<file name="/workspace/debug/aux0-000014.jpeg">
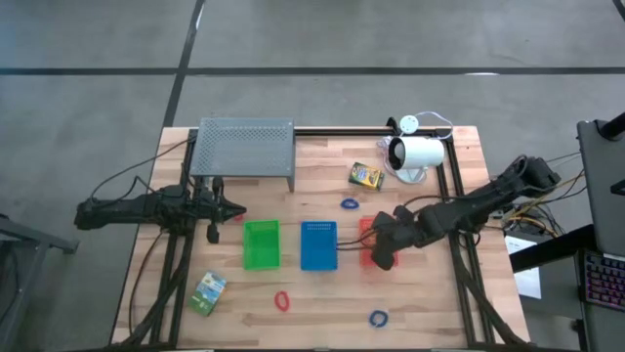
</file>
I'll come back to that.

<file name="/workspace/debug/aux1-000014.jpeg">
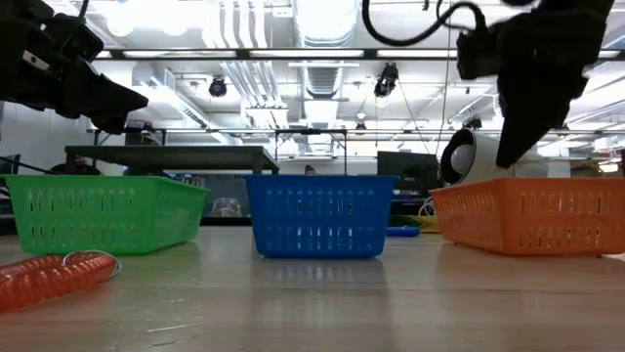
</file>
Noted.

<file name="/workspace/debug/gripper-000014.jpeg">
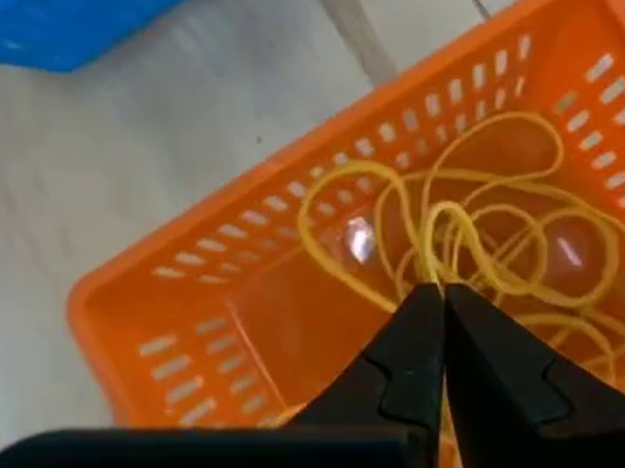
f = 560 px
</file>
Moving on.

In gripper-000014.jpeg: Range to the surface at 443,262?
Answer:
Approx. 169 mm.
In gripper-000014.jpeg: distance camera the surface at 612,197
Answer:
Approx. 162 mm.
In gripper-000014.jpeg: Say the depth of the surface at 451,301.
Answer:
Approx. 94 mm.
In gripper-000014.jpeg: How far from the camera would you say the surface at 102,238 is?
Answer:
Approx. 210 mm.
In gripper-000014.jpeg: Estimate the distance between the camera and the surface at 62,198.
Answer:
Approx. 215 mm.
